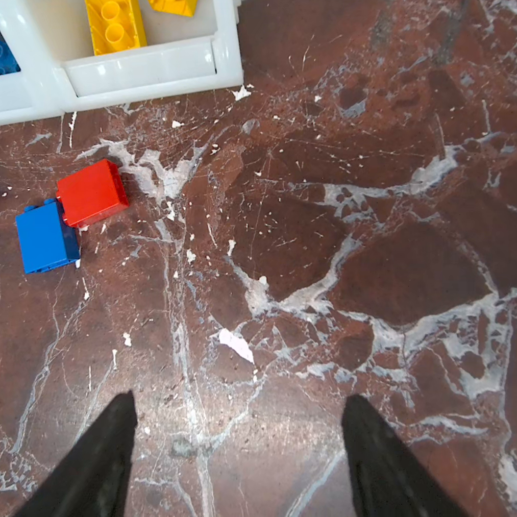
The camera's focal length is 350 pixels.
**Looking at the gripper camera image, is the small red lego at (92, 196) wider than 2 cm? True or false?**
true

**Right or left: which way would the small red lego at (92, 196) need to move to be horizontally centred in the frame?**
right

